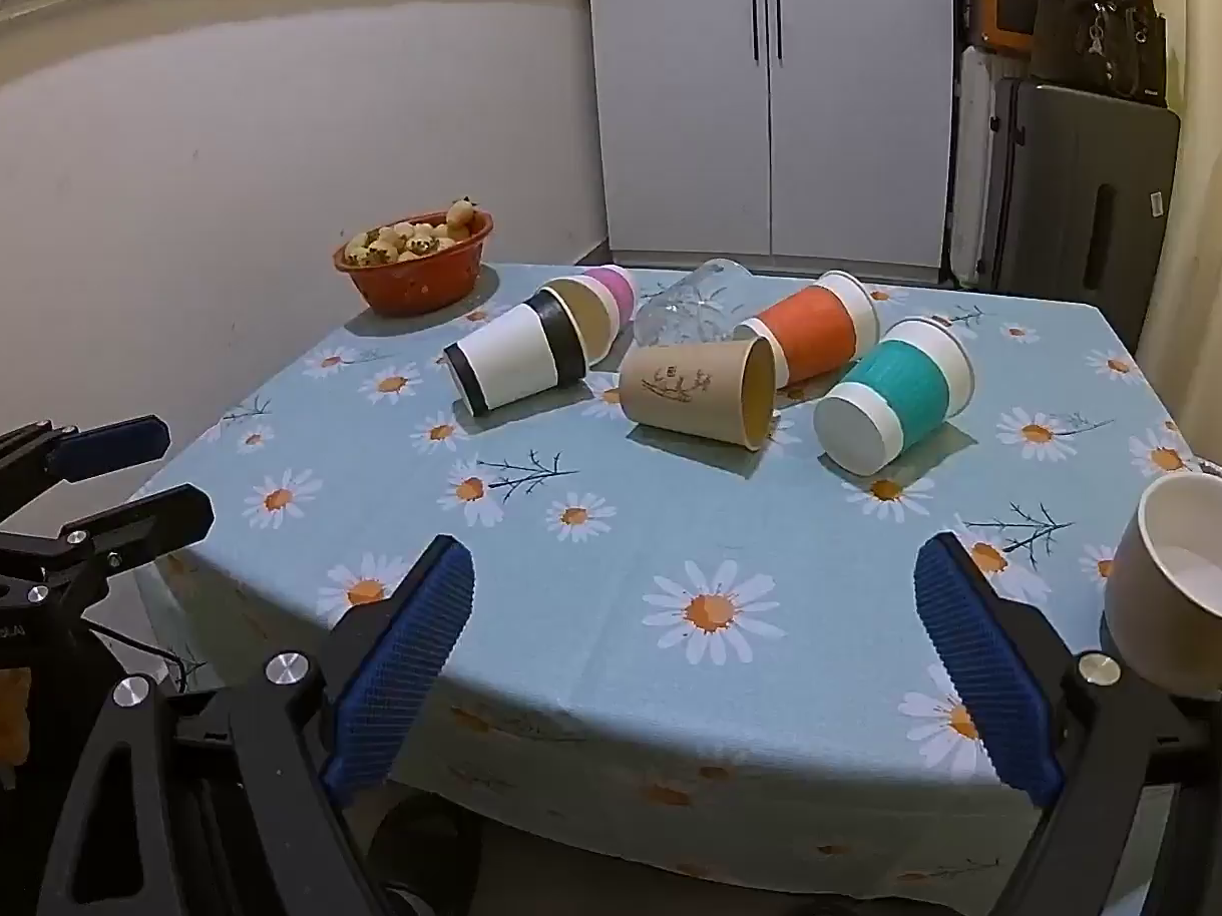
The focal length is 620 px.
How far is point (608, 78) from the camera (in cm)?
163.5
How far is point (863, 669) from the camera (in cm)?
24.3
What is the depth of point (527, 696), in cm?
24.0
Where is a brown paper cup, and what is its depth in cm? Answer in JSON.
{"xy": [716, 391], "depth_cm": 36.0}
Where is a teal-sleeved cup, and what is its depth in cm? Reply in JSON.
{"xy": [916, 378], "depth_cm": 34.7}
